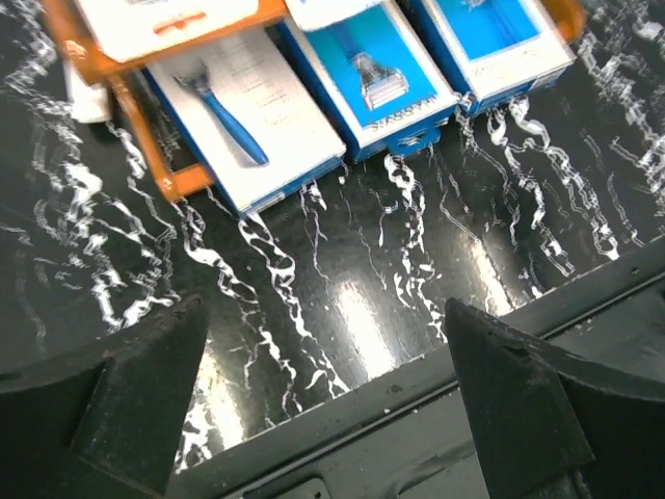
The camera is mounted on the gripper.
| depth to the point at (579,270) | 438 millimeters |
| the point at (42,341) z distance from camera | 365 millimeters |
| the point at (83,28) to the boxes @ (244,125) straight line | 137 millimeters |
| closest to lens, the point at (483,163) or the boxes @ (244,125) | the boxes @ (244,125) |
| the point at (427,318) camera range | 409 millimeters |
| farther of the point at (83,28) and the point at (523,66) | the point at (523,66) |
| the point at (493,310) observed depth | 419 millimeters |
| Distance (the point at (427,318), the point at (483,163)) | 183 millimeters |
